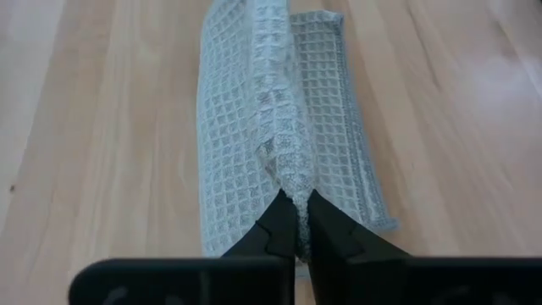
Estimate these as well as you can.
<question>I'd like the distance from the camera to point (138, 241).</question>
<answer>The depth is 16.9 centimeters.</answer>
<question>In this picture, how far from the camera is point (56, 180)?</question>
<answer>Roughly 18.5 centimeters.</answer>
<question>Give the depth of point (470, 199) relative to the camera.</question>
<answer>The depth is 17.3 centimeters.</answer>
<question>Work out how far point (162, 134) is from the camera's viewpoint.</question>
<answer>The depth is 19.6 centimeters.</answer>
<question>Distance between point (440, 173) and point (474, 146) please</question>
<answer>Straight line: 3.3 centimeters.</answer>
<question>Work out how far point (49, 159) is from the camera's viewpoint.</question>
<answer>Roughly 19.1 centimeters.</answer>
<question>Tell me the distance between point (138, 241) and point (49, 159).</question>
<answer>Somewhere around 9.2 centimeters.</answer>
